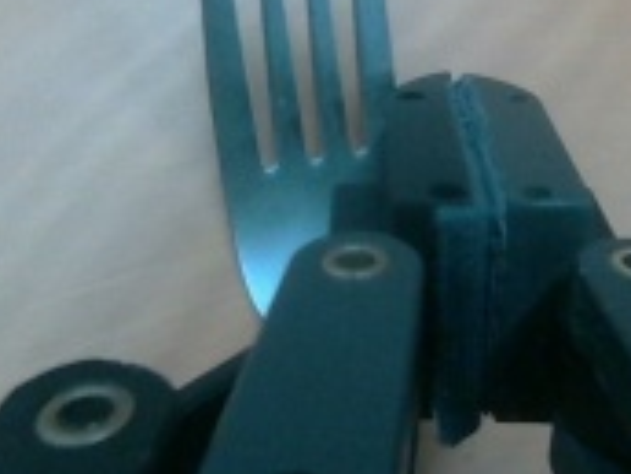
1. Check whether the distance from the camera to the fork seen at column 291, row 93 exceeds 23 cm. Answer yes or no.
No
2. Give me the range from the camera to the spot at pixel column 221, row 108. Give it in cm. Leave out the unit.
10.5
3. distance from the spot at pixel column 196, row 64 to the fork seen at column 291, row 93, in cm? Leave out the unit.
1.4
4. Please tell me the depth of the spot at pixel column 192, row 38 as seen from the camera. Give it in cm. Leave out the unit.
10.5
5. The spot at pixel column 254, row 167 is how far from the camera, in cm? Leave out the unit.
10.4
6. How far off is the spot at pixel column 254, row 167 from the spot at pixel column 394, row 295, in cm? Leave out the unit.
4.0
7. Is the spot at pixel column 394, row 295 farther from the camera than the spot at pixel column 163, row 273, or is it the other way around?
spot at pixel column 163, row 273
